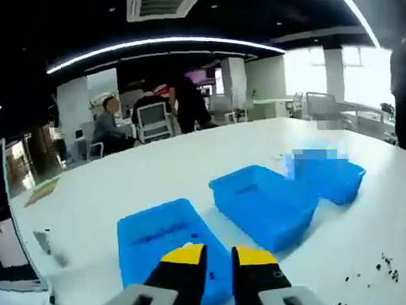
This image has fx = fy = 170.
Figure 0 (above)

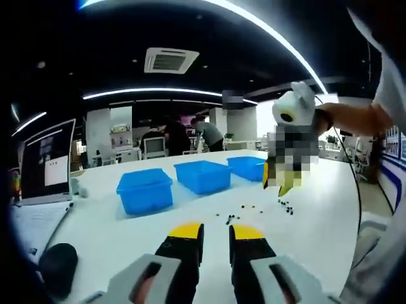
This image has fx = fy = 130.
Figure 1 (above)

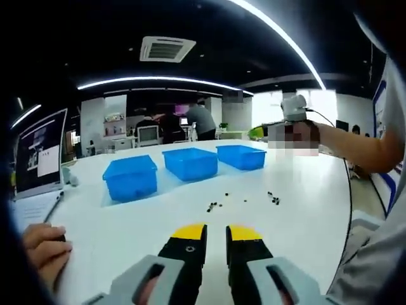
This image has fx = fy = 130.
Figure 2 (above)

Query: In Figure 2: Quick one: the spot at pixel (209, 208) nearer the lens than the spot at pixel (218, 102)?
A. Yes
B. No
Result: A
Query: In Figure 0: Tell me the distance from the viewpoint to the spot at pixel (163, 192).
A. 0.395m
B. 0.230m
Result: A
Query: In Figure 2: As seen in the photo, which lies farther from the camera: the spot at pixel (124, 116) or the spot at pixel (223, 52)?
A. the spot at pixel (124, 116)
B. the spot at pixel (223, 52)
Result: A
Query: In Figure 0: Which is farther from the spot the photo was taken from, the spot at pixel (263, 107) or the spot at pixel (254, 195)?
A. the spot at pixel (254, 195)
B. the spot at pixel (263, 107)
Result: B
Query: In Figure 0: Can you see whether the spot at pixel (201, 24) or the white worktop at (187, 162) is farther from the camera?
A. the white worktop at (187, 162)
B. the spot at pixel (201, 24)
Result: B
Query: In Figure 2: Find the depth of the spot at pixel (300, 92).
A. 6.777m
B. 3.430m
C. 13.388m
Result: B
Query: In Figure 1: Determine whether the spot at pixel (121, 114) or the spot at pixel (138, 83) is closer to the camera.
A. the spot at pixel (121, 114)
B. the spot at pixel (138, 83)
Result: B
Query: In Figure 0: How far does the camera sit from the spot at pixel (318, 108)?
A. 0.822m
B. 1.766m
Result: B
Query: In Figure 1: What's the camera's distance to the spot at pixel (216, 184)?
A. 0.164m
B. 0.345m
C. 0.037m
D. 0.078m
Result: B
